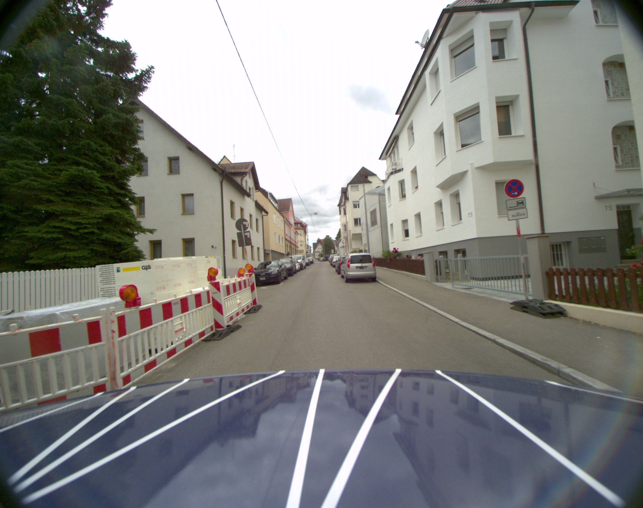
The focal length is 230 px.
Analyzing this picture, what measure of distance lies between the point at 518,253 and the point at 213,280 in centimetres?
1182

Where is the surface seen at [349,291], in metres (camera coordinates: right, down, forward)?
(1.16, 1.54, 9.91)

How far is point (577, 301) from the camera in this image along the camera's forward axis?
4282 mm

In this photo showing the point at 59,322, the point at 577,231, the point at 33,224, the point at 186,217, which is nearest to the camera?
the point at 59,322

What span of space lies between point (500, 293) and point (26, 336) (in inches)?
418

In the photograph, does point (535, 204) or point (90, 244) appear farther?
point (535, 204)

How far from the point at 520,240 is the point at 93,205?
16.0 meters

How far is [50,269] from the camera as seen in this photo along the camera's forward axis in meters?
7.49

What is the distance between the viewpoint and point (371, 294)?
9.14 m

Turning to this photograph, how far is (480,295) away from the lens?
7.55 meters

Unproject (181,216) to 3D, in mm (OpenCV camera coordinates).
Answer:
(-9089, -2556, 14487)

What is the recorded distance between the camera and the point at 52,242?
6381 millimetres

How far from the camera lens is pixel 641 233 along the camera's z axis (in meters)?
4.99

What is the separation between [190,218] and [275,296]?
8783 mm

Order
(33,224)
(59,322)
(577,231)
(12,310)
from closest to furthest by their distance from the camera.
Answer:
(59,322) → (12,310) → (33,224) → (577,231)

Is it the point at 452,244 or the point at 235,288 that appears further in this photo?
the point at 452,244

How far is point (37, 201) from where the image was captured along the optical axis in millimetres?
6312

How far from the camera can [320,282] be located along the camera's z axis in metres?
14.0

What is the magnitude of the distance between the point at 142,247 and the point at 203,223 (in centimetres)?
408

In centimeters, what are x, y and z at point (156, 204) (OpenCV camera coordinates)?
(-1072, -338, 1457)

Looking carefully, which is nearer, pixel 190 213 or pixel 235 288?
pixel 235 288

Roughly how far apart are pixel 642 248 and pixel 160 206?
1948 cm

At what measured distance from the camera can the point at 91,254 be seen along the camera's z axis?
276 inches
